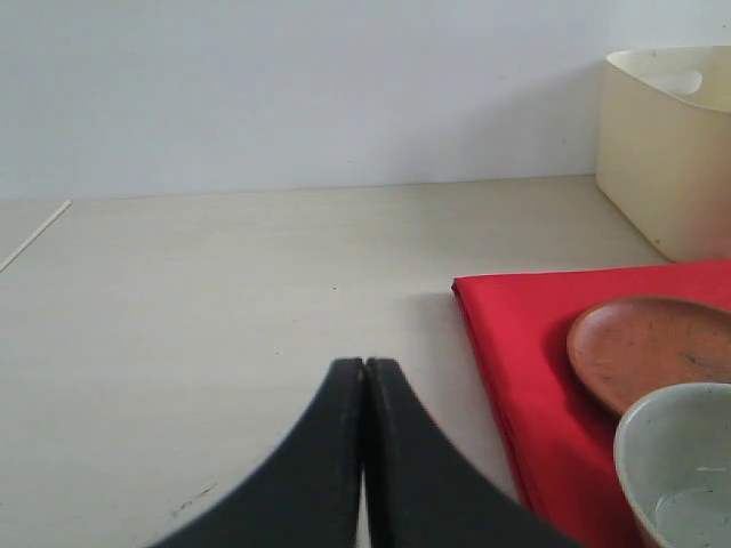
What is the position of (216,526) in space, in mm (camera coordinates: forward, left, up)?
(60, 16, -30)

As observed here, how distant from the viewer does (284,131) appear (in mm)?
643

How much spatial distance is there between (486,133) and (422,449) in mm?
607

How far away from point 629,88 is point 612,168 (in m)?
0.092

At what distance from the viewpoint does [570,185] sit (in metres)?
0.663

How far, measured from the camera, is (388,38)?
59.3 cm

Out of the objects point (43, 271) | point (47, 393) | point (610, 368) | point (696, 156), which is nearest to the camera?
point (610, 368)

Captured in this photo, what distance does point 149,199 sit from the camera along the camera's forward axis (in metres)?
0.678

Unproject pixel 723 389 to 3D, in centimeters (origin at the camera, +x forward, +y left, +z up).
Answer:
(27.8, -17.6, -6.9)

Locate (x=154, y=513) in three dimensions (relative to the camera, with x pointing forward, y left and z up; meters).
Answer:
(0.308, 0.113, -0.143)

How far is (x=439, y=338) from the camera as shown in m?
0.425

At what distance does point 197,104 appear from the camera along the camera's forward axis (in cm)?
62.4

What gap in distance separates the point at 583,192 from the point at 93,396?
1.748 ft

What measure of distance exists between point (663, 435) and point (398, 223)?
0.357 meters

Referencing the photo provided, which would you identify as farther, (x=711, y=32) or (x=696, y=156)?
(x=711, y=32)

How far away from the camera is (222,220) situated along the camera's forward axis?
620mm

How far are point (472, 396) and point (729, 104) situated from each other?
19.04 inches

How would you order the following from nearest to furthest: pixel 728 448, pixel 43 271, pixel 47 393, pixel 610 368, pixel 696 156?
pixel 728 448 < pixel 610 368 < pixel 47 393 < pixel 696 156 < pixel 43 271

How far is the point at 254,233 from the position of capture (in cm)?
58.9

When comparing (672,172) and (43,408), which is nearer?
(43,408)

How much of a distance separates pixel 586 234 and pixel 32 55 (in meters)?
0.597

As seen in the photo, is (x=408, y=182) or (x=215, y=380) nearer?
(x=215, y=380)

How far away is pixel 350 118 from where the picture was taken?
637 mm
